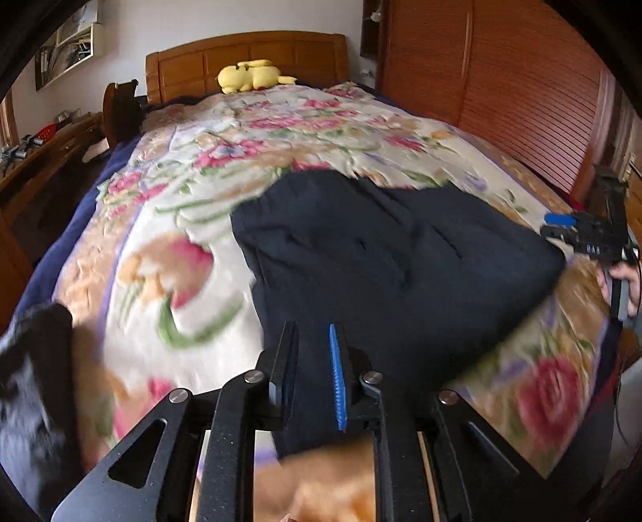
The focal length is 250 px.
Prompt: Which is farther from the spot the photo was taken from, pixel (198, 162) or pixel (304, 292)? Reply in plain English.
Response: In this photo, of pixel (198, 162) and pixel (304, 292), the more distant one is pixel (198, 162).

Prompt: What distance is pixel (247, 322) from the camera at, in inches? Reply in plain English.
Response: The range from the camera to pixel (247, 322) is 10.0 inches.

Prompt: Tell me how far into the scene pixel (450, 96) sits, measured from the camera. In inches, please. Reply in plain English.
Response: Measured from the camera, pixel (450, 96) is 34.9 inches away.

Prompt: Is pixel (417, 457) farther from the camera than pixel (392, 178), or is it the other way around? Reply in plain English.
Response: In this photo, of pixel (417, 457) and pixel (392, 178), the more distant one is pixel (392, 178).

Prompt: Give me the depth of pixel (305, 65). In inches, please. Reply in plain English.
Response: The depth at pixel (305, 65) is 52.3 inches.

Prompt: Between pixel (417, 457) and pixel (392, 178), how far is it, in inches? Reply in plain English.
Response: Pixel (392, 178) and pixel (417, 457) sit about 20.8 inches from each other.

